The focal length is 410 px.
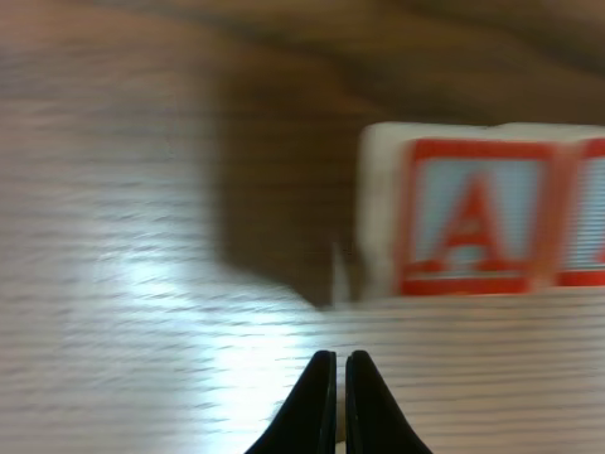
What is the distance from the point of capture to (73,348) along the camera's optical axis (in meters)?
0.11

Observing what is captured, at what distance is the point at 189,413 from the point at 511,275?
0.310ft

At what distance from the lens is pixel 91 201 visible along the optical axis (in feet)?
0.32

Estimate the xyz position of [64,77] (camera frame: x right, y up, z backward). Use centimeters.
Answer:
(-5.0, 3.2, -9.0)

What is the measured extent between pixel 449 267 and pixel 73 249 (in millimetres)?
86

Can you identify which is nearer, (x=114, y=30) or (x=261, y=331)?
(x=114, y=30)

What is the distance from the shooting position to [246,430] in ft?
0.40

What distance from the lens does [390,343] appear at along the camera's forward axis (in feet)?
0.38

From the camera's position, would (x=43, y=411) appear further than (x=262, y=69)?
Yes

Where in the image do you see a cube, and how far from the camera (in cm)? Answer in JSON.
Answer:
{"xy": [474, 217], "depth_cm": 7.2}

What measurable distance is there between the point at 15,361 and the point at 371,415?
97 mm

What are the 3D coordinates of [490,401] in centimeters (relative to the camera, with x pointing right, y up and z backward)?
(5.9, -5.5, -12.3)

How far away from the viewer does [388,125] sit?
9.5cm

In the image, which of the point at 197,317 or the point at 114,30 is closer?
the point at 114,30

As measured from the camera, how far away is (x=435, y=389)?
0.12m

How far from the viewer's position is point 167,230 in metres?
0.10

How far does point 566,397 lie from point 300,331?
0.09 meters

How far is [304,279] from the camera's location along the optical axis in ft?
0.35
